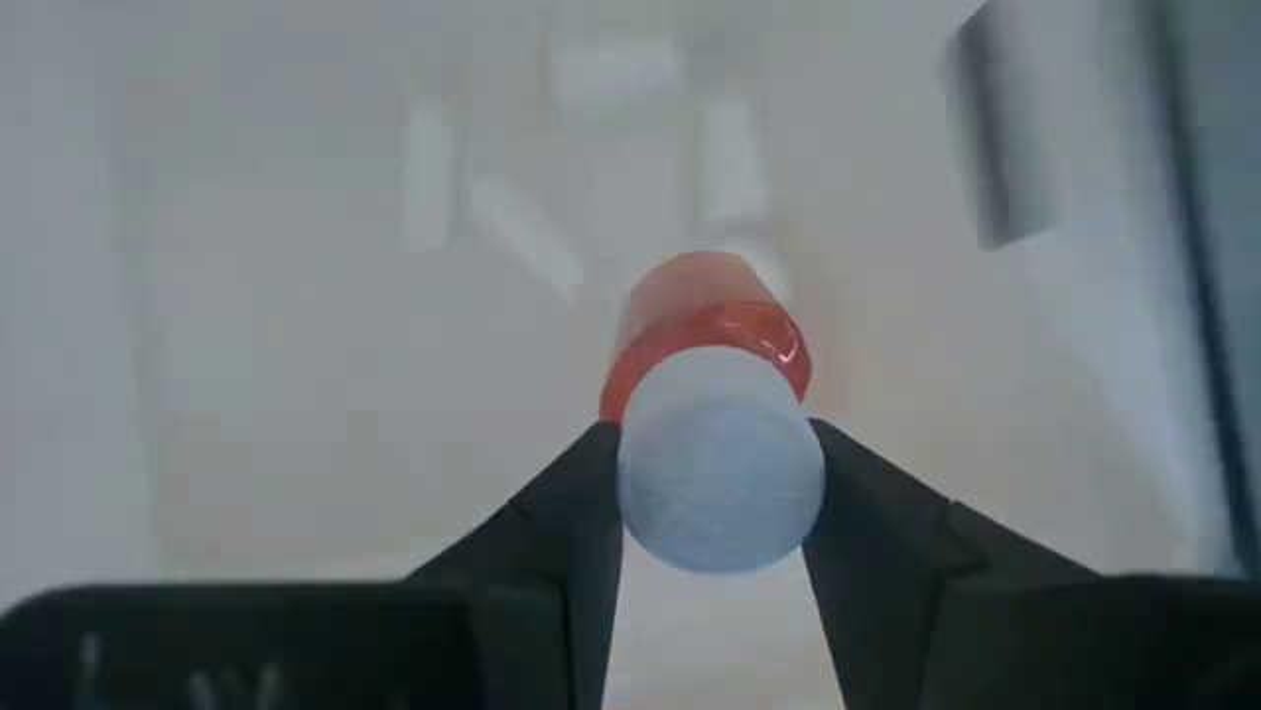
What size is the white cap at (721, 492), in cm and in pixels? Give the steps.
Physical size ≈ 3.3 cm
Edge pixels: (721, 348), (721, 572)
Apparent size = 572 - 348 = 224 px
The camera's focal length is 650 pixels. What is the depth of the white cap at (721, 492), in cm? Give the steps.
Depth = focal length * physical size / apparent size = 650 * 3.3 / 224 = 9.6 cm
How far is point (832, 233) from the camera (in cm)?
37.1
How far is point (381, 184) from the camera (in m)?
0.343
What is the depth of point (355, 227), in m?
0.340
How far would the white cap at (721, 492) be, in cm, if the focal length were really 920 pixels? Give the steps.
Depth = focal length * physical size / apparent size = 920 * 3.3 / 224 = 13.6 cm
